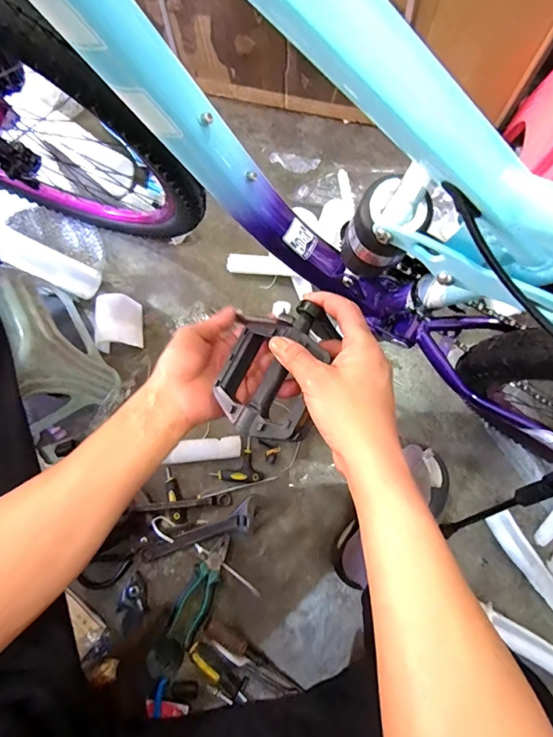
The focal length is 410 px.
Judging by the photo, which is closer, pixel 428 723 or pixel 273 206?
pixel 428 723

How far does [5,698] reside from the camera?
349 millimetres

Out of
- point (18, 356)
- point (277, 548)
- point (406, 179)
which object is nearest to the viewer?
point (406, 179)

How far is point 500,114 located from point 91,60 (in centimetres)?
88.5

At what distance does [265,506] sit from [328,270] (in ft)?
1.572

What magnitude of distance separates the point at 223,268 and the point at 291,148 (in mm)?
356

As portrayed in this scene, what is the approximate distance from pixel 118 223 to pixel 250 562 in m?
0.736

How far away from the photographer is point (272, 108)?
0.973m

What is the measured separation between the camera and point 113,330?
801 millimetres

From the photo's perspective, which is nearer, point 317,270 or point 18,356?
point 317,270

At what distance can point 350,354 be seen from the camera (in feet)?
1.035

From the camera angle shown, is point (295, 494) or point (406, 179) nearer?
point (406, 179)

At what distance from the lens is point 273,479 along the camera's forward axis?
30.45 inches

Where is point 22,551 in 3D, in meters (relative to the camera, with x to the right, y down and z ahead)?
(-0.190, 0.136, 0.306)

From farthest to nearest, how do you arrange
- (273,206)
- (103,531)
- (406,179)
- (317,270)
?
1. (317,270)
2. (273,206)
3. (103,531)
4. (406,179)

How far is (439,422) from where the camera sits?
80.7 centimetres

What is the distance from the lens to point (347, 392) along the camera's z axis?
0.941 ft

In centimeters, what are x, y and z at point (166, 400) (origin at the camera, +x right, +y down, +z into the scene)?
(-10.3, 3.0, 38.2)

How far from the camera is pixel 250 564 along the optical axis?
747 mm

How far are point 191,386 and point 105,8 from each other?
284 mm

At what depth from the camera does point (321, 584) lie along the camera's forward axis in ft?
2.407

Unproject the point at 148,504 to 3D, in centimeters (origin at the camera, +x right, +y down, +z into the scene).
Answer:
(-23.5, 24.9, 74.9)

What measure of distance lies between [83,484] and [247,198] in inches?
11.58
